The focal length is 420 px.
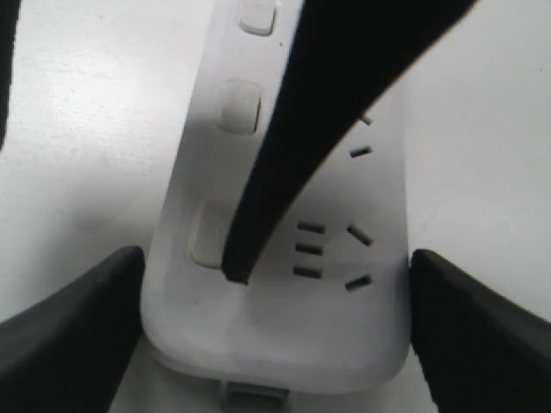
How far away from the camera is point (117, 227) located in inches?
5.01

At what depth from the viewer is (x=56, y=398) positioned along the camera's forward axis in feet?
0.239

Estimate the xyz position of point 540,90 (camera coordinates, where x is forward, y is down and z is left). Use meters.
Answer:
(0.181, -0.041, -0.112)

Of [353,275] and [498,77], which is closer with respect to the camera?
[353,275]

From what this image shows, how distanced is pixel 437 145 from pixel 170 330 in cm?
11.6

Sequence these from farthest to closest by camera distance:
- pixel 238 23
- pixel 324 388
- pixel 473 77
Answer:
pixel 473 77, pixel 238 23, pixel 324 388

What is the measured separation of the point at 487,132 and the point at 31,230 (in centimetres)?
16.1

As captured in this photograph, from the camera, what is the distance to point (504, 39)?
19.2 centimetres

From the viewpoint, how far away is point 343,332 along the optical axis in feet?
0.316

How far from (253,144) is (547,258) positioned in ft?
0.363

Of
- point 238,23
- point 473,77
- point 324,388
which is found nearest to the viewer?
point 324,388

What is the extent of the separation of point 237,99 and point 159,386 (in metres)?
0.079

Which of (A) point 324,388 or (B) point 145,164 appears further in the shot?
(B) point 145,164

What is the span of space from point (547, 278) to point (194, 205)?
0.397ft

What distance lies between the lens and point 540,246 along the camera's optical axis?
14.8cm

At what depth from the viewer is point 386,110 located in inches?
4.98

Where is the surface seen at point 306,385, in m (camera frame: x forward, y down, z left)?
(0.092, 0.043, -0.007)

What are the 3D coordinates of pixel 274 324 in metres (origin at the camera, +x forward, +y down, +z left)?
(0.094, 0.030, 0.000)

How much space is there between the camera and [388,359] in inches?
3.82

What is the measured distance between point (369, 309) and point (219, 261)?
0.121ft

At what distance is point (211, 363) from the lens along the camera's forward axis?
89 mm

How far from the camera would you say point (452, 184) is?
152 mm

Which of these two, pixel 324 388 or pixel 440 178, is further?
pixel 440 178
